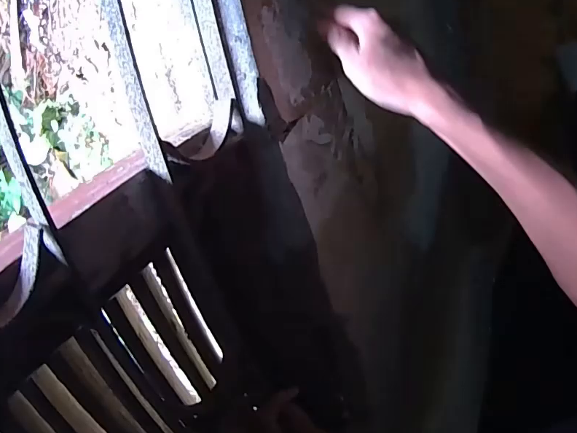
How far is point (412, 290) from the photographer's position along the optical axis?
31.32 inches

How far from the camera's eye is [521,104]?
0.972m

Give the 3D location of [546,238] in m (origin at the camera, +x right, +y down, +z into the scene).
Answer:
(0.197, 0.023, 0.306)

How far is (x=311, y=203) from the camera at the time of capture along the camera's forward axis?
0.464m

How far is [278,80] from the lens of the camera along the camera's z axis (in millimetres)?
400

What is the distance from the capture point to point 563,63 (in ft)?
2.878

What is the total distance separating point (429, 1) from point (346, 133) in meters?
0.671

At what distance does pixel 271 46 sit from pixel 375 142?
27.2cm

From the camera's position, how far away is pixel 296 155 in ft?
1.442

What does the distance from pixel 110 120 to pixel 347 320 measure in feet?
5.587

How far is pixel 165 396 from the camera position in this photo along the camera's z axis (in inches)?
15.56

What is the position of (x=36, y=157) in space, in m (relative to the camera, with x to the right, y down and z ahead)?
(-1.236, -0.228, 1.909)

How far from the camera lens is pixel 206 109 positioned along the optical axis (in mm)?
388

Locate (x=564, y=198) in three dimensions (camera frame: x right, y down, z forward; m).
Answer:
(0.196, -0.008, 0.278)

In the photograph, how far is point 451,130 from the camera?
31.8 centimetres
